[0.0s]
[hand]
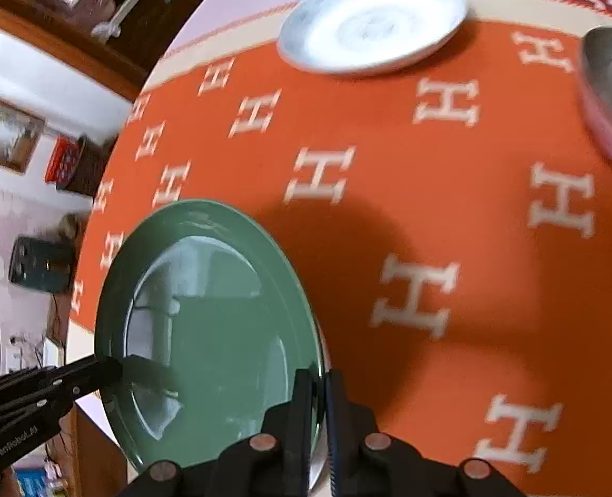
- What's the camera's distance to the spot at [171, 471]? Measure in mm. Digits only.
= 57
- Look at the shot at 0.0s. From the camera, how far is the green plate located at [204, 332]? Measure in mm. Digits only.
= 157
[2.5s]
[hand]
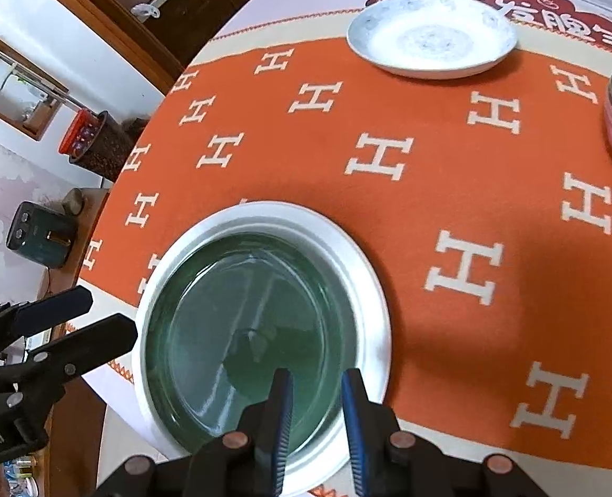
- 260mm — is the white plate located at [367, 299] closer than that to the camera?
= Yes.
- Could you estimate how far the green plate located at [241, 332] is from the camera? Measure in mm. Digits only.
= 231
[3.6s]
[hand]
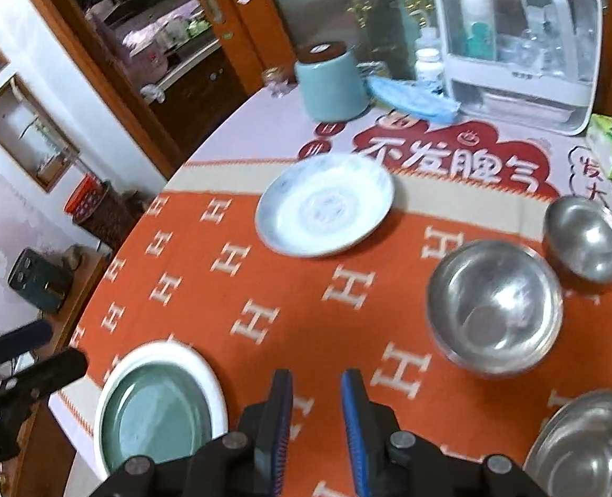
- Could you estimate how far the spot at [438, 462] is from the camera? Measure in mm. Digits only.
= 60
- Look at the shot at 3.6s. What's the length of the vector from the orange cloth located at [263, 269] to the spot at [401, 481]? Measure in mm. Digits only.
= 351
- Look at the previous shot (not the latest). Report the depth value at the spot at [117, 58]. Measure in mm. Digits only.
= 951
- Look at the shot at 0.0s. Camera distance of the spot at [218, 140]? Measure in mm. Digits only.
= 301
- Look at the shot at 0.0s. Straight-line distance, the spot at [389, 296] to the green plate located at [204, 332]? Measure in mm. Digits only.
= 110
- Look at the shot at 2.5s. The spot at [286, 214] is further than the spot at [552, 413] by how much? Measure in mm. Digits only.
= 104
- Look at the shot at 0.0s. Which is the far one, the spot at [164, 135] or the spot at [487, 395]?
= spot at [164, 135]
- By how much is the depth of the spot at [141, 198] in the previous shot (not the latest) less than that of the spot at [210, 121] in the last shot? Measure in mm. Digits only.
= 1182
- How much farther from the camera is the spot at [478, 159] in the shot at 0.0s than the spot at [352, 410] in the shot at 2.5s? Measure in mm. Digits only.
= 97
